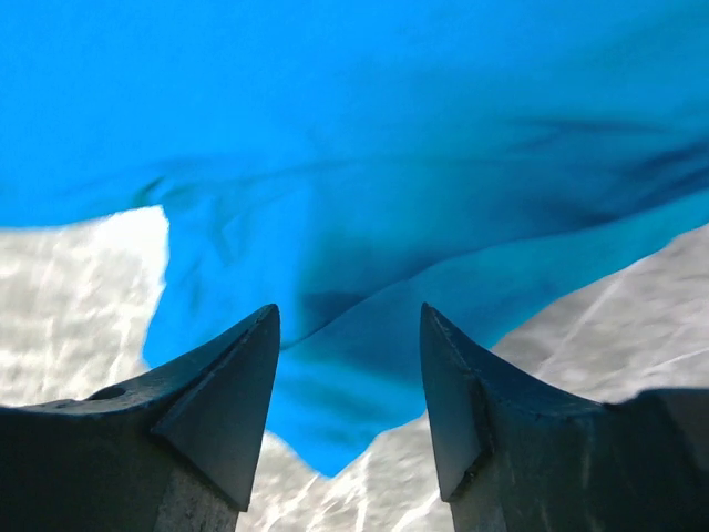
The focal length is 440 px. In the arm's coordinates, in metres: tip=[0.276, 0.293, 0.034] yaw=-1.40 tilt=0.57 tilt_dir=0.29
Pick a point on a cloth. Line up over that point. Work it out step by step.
Cloth: pixel (352, 163)
Spot straight below the gripper: (353, 297)
Error right in the image: about 0.001 m
Error up in the image: about 0.051 m
Image right, in the arm's axes = (cos(yaw), sin(yaw)) = (cos(-1.40), sin(-1.40)) = (0.170, -0.985)
Image up, in the arm's axes = (-sin(yaw), cos(yaw)) = (0.985, 0.170)
Move = error right * image right + error up * image up = 0.001 * (0.170, -0.985) + 0.051 * (0.985, 0.170) = (0.050, 0.008) m
Goal = tip + move = (0.276, 0.293) + (0.050, 0.008) = (0.326, 0.301) m
Length of the move = sqrt(0.050^2 + 0.008^2) = 0.051 m
Lined up before the move (within 0.02 m)? 0.051 >= 0.02, so no
